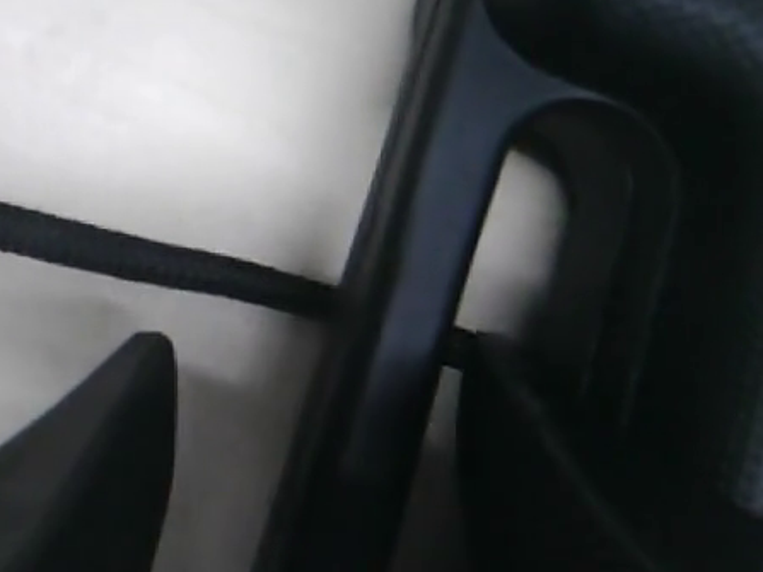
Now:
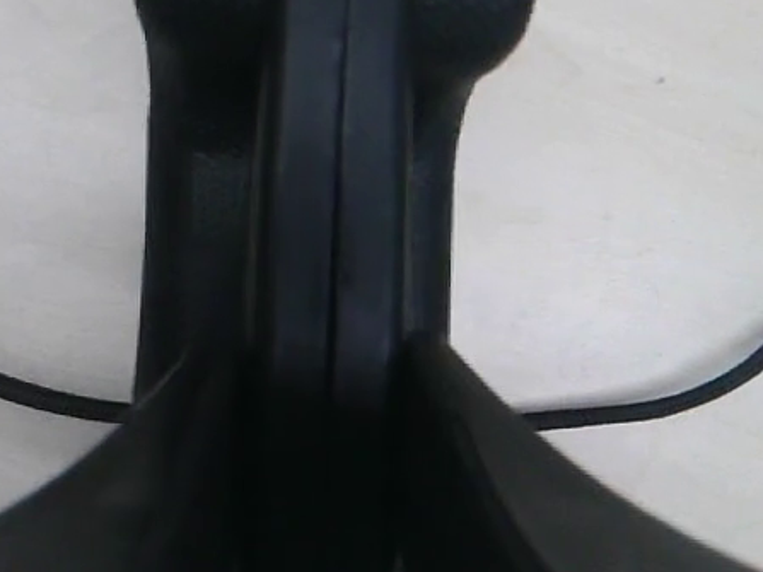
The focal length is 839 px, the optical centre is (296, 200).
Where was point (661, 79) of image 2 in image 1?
out of view
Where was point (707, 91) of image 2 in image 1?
out of view
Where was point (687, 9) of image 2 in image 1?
out of view
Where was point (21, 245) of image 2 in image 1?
out of view
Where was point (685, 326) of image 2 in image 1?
out of view
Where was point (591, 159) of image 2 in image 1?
out of view
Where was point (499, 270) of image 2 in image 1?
out of view
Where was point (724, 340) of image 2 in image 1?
out of view
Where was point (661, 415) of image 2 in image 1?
out of view
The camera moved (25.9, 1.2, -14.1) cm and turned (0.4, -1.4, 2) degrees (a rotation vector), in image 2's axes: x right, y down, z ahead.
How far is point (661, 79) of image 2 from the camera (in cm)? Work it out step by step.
Same point in image 1: out of view, so can't triangulate
Depth by eye: about 35.6 cm
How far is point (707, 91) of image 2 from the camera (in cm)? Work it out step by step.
Same point in image 1: out of view, so can't triangulate
Depth by eye: about 35.8 cm
